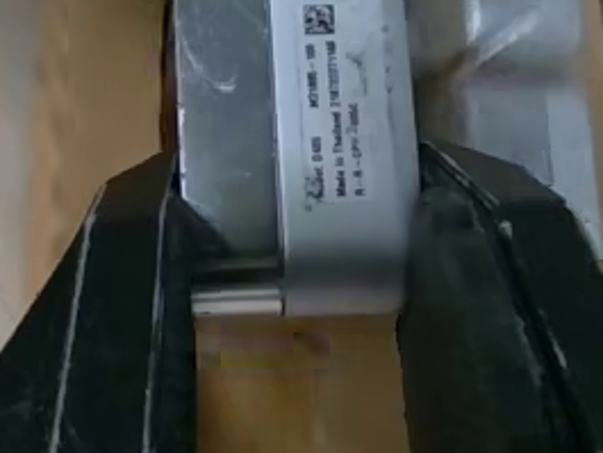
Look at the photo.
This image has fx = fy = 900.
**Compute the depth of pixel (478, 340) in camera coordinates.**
It's 6.8 cm away.

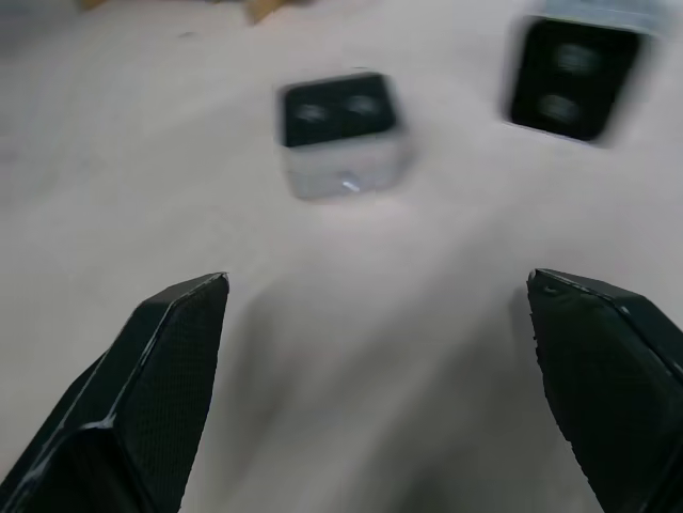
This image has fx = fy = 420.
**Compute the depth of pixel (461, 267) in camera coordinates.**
It's 12.4 cm away.

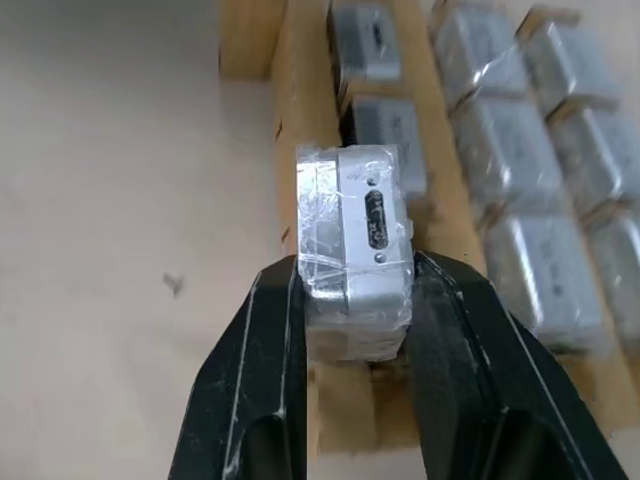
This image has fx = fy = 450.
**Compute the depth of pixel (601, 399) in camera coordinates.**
It's 13.2 cm away.

